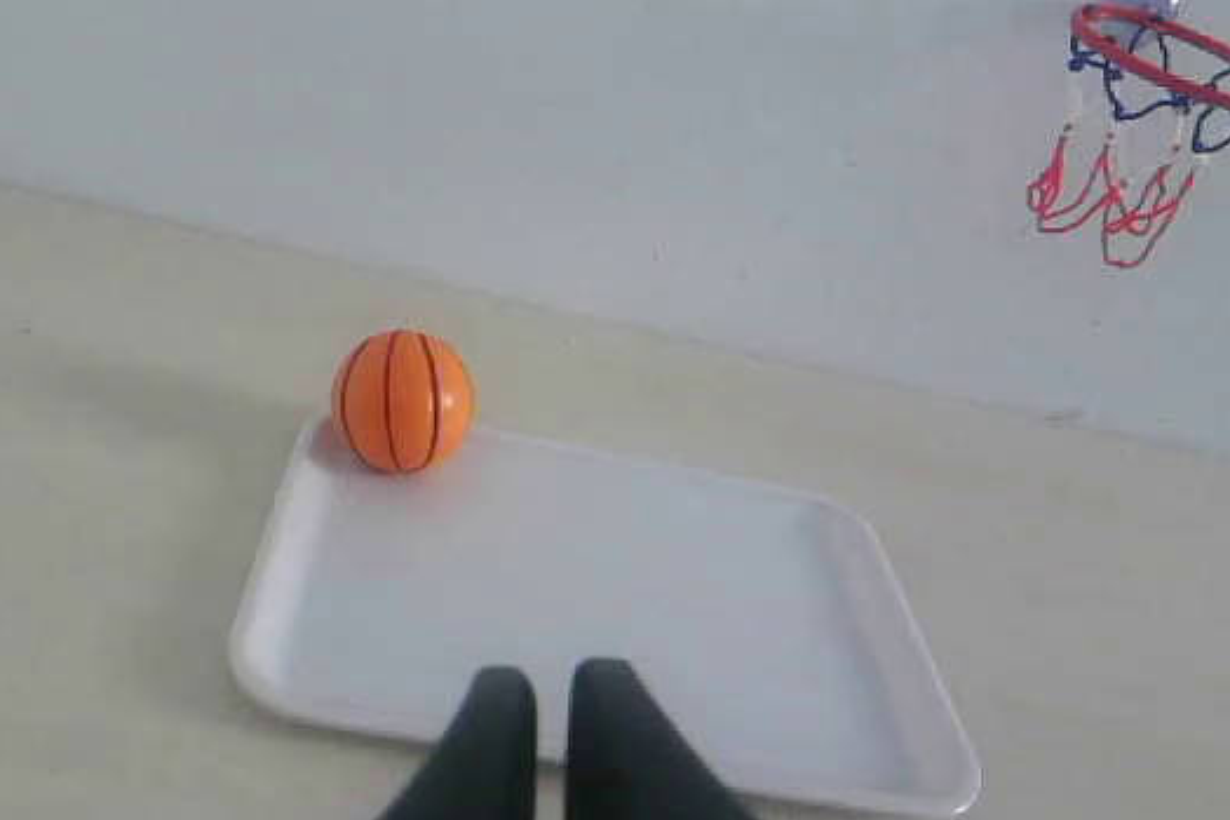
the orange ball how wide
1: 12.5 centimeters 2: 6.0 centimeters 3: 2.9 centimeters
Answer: 2
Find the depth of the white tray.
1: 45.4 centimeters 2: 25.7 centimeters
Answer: 1
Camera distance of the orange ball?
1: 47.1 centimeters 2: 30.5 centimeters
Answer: 1
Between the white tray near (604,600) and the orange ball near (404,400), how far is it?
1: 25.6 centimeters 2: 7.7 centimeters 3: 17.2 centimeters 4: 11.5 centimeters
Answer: 4
